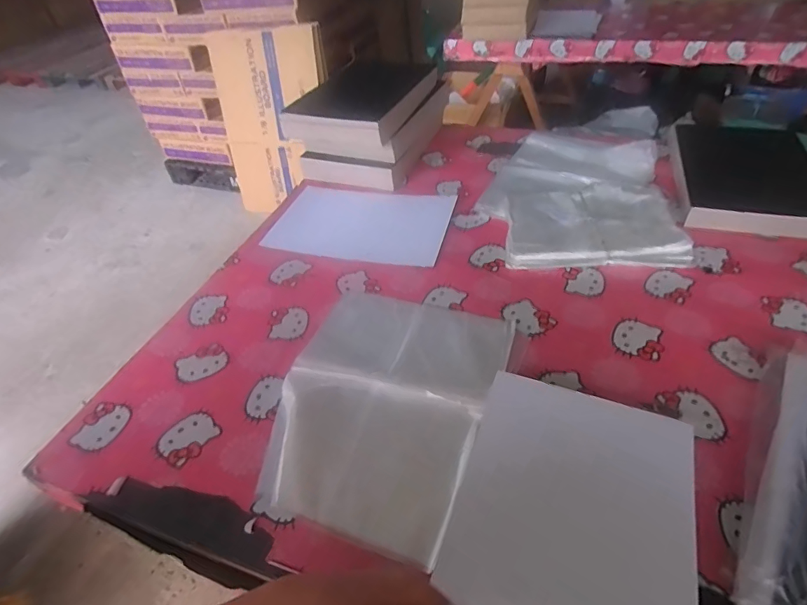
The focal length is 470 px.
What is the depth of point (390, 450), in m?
0.666
